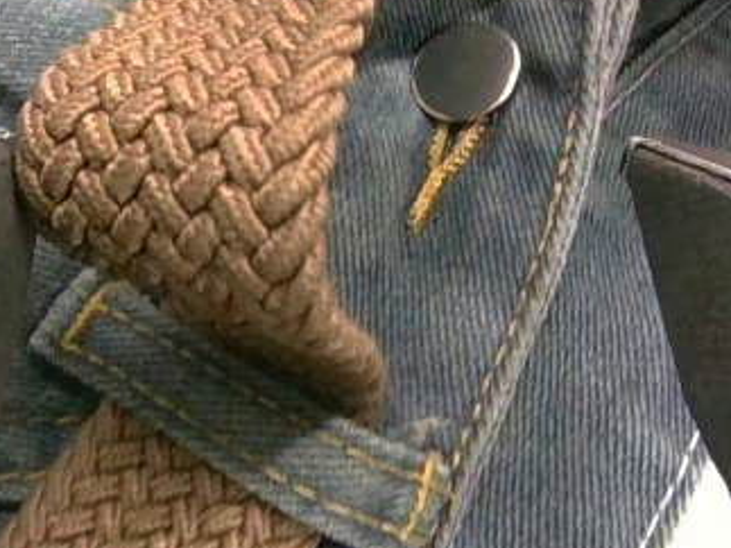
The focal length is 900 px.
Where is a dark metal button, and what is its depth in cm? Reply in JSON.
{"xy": [467, 69], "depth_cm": 13.5}
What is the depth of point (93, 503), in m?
0.099
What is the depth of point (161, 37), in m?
0.097
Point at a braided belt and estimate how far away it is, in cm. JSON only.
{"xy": [179, 137], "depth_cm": 8.3}
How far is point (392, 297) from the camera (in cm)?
12.1
